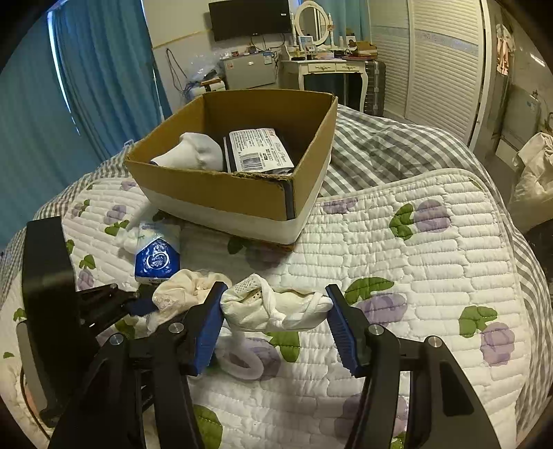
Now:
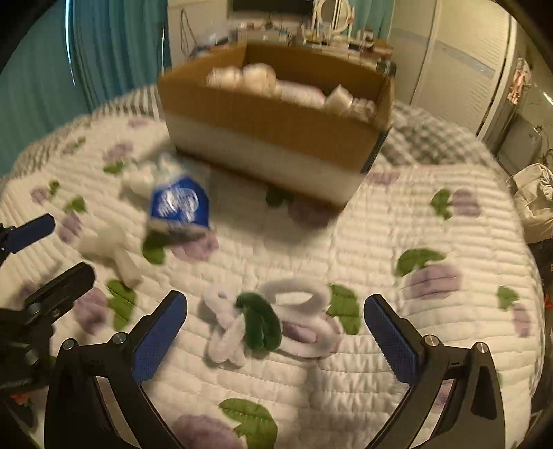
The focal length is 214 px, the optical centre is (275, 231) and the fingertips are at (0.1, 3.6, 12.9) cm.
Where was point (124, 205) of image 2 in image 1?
[122, 261]
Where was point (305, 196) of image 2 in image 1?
[258, 241]
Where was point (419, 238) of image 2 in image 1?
[371, 266]
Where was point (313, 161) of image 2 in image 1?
[246, 216]
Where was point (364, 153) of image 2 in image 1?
[280, 204]
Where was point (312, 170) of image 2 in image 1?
[249, 222]
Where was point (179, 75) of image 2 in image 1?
[141, 150]
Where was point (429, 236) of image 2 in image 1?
[383, 262]
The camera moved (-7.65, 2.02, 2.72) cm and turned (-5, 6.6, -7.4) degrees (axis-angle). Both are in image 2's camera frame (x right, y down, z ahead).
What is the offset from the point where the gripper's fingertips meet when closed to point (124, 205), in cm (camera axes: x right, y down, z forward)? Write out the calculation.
In image 1: (122, 261)
Lens distortion: too large to triangulate
Depth ≈ 18.5 cm
Right of the camera ≈ -16.1 cm
Down from the camera ≈ -2.8 cm
Offset = (right, down, depth) − fingertips = (-16.1, -2.8, 18.5) − (0.1, 3.6, 12.9) = (-16.2, -6.4, 5.6) cm
Between the fingers? no
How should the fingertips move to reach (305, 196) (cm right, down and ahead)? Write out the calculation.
In image 1: (258, 241)
Lens distortion: small
With the camera's turn undone = (258, 241) rotated by (5, -6.6, 7.4) degrees = (233, 218)
Disparity in x = 233 − 305 = -72 px
Pixels from centre = 233 − 275 = -42 px
Depth = (focal length × move right − pixels from centre × move ahead) ÷ disparity = (214 × (-7.65) − (-42) × 2.72) ÷ (-72) = (-1637.1 − (-114.24)) ÷ (-72) = -1522.86 ÷ (-72) = 21.2 cm
Right of the camera = (x − centre x) × depth ÷ focal length = (305 − 275) × 21.2 ÷ 214 = 3.0 cm
Down from the camera = (y − centre y) × depth ÷ focal length = (196 − 231) × 21.2 ÷ 214 = -3.5 cm
Offset = (right, down, depth) − fingertips = (3.0, -3.5, 21.2) − (0.1, 3.6, 12.9) = (2.9, -7.1, 8.3) cm
Between the fingers? no
